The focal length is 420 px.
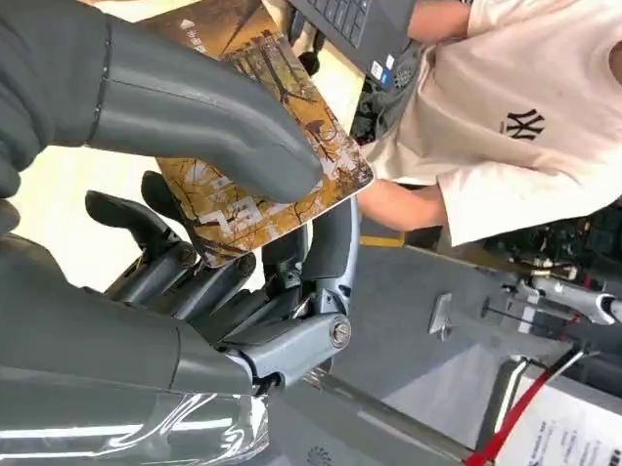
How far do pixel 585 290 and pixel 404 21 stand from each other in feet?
4.79

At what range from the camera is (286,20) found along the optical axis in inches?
16.33

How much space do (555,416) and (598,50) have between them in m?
6.25

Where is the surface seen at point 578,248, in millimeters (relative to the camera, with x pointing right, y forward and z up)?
(1013, 1588, -59)

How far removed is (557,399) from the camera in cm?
559.4

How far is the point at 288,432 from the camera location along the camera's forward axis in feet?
4.30

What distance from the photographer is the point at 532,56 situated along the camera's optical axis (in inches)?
26.19

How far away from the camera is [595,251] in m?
1.60

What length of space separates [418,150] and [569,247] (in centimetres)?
109.1

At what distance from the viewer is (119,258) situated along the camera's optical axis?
36.4 cm

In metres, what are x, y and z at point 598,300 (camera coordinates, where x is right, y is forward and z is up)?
(1.061, 1.546, -0.250)

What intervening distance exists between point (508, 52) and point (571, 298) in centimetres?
126.3

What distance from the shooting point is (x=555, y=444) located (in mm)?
5411

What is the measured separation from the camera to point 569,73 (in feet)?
2.11

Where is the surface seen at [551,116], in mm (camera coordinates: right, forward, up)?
(375, 657, 182)

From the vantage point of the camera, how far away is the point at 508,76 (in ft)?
2.24

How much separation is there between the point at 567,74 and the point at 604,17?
98mm
